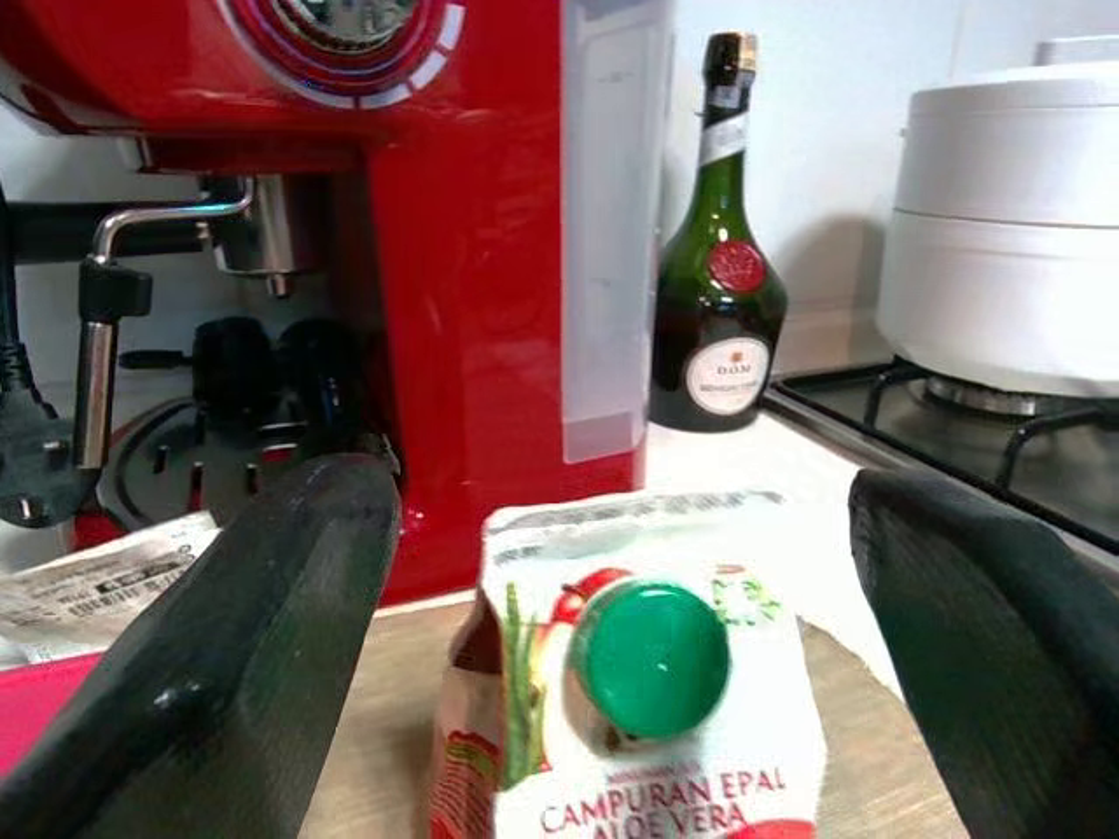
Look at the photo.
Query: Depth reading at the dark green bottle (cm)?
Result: Approx. 44.4 cm
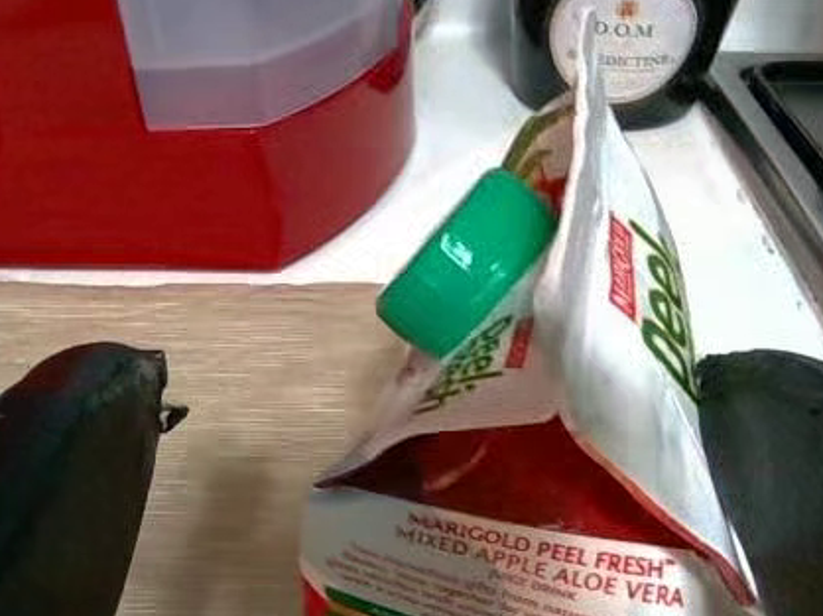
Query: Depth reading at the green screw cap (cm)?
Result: Approx. 11.3 cm
